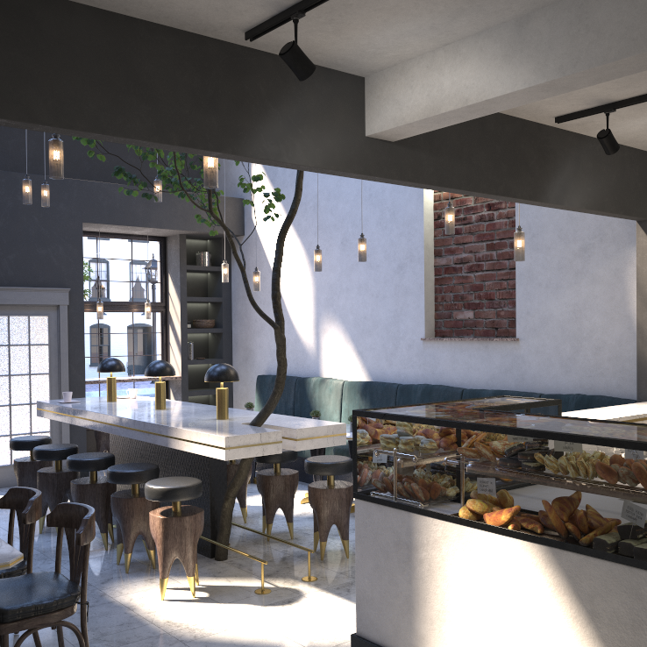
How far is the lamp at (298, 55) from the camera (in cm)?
310.9
